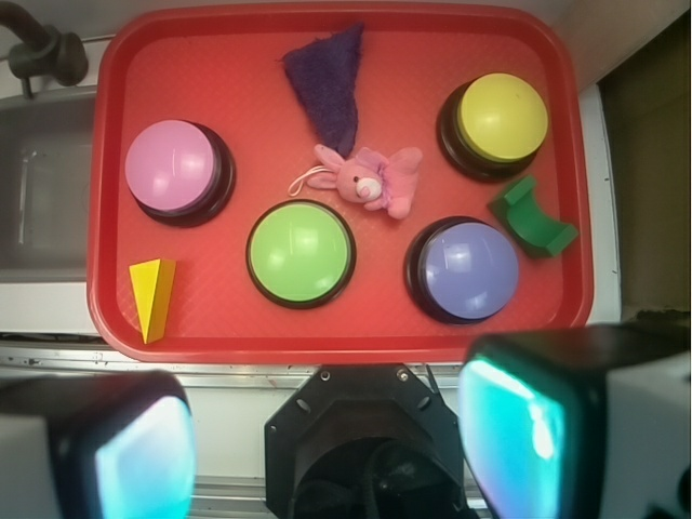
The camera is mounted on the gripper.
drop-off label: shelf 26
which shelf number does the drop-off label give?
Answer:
shelf 26
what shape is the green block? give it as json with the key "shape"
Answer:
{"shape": "curved arch"}
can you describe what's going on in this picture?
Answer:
a red tray is sitting by a sink, seen from above with parts of a robot gripper at the bottom edge. on it are four round dome buttons in different colours, a pink plush toy, a piece of dark cloth and a couple of toy blocks.
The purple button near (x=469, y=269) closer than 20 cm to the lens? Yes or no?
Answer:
no
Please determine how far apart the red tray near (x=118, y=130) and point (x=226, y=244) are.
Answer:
about 14.5 cm
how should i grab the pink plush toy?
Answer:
gently, around its soft body
